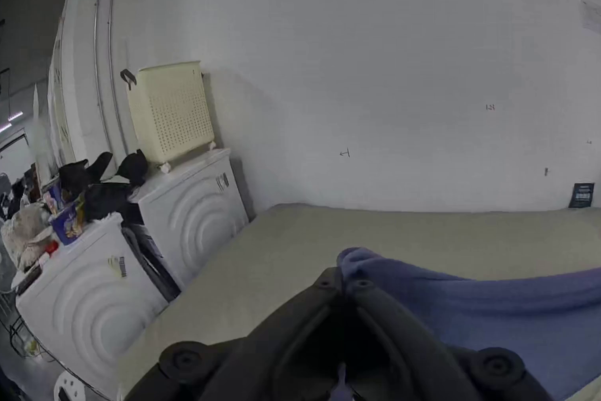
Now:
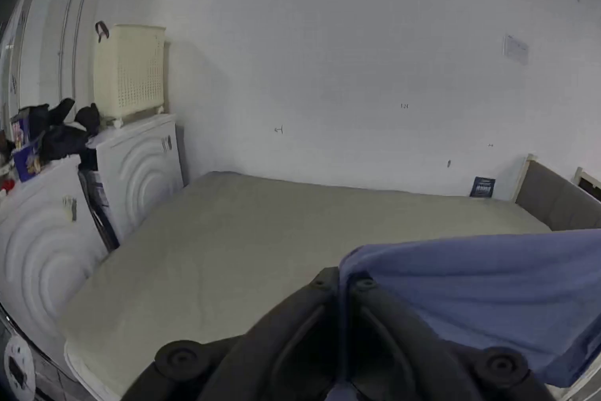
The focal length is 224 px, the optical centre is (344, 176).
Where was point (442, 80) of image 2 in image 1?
[527, 68]
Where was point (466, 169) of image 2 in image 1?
[563, 176]
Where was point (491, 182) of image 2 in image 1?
[591, 187]
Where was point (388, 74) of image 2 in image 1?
[465, 69]
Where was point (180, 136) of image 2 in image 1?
[238, 170]
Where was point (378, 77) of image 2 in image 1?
[453, 76]
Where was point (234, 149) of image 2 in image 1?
[298, 178]
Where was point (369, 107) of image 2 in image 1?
[448, 114]
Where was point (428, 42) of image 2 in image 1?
[502, 23]
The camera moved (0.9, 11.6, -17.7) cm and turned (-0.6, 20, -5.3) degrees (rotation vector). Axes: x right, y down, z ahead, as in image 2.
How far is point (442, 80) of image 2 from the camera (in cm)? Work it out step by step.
In image 1: (527, 68)
Lens distortion: too large to triangulate
Depth by eye ≈ 105.0 cm
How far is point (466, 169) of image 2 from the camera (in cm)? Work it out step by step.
In image 1: (563, 176)
Lens distortion: too large to triangulate
Depth by eye ≈ 124.8 cm
